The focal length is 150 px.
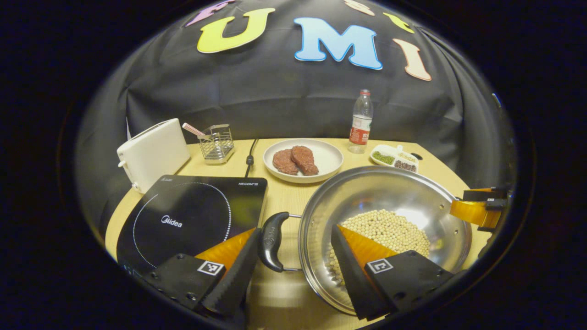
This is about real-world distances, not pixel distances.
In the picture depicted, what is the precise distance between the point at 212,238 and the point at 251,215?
0.067 metres

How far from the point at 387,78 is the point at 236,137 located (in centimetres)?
70.7

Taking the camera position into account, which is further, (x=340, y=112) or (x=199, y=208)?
(x=340, y=112)

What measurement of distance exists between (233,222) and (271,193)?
0.453ft

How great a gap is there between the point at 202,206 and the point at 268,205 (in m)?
0.129

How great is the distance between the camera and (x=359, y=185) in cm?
23.3

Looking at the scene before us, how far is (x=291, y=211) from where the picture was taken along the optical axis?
0.870 ft

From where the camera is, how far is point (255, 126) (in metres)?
0.540

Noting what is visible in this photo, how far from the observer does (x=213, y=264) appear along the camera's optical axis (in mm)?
65

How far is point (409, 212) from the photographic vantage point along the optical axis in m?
0.206

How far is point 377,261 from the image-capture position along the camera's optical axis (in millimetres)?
66

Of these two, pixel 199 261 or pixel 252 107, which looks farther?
pixel 252 107

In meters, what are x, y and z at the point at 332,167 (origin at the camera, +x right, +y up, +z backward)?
(0.102, 0.004, -0.373)

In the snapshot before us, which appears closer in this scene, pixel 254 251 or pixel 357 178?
pixel 254 251

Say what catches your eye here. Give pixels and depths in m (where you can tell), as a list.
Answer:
- water bottle (360, 121)
- white toaster (152, 153)
- wide steel pot (367, 192): 0.238 m
- black induction cooktop (192, 215): 0.173 m

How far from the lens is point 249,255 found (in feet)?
0.321

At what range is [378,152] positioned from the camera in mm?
427

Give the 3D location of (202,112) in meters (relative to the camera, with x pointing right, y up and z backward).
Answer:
(-0.373, 0.262, -0.473)
